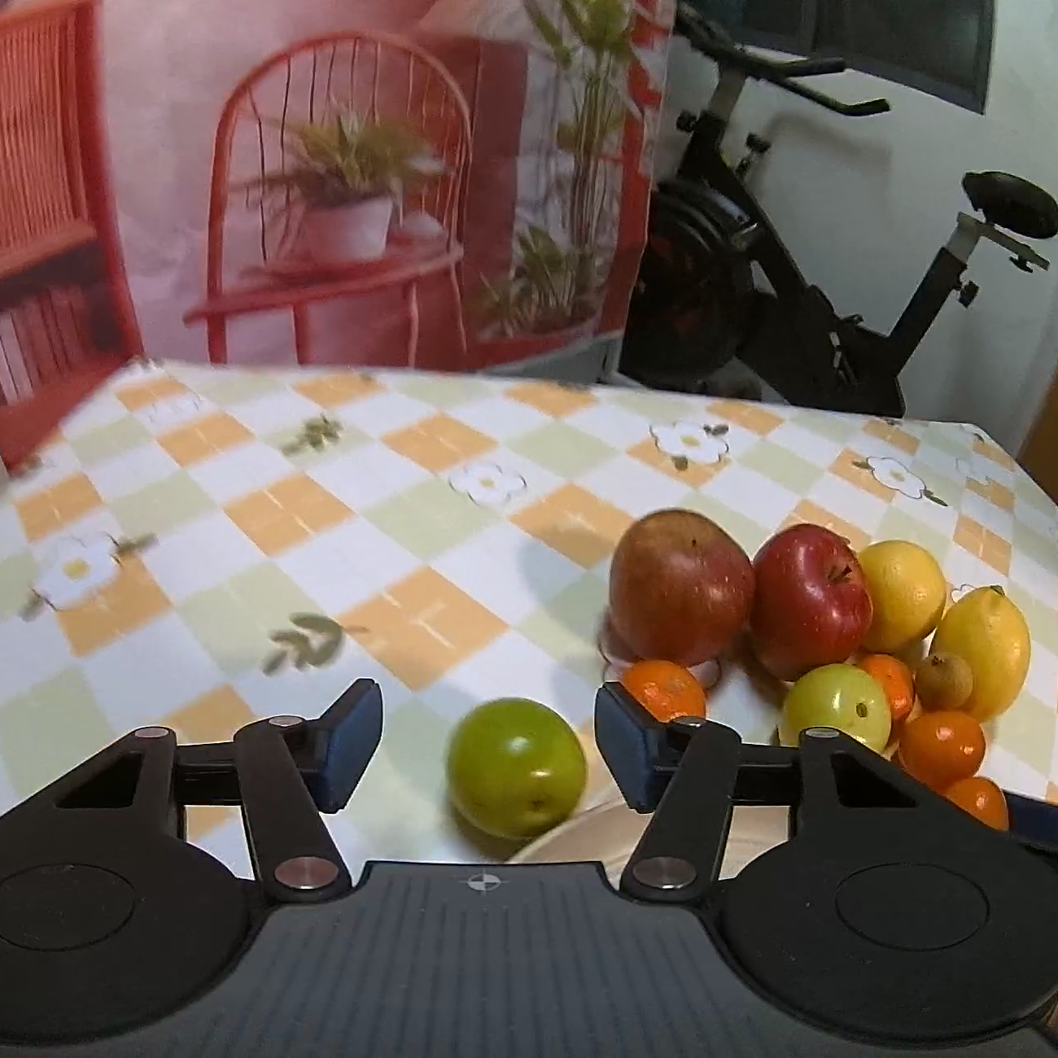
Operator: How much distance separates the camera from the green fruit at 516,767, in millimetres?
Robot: 172 millimetres
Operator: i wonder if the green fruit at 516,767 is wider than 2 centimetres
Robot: Yes
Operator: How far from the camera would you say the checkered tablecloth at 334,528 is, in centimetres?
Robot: 30.7 centimetres
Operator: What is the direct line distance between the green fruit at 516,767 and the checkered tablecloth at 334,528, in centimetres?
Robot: 17.7 centimetres
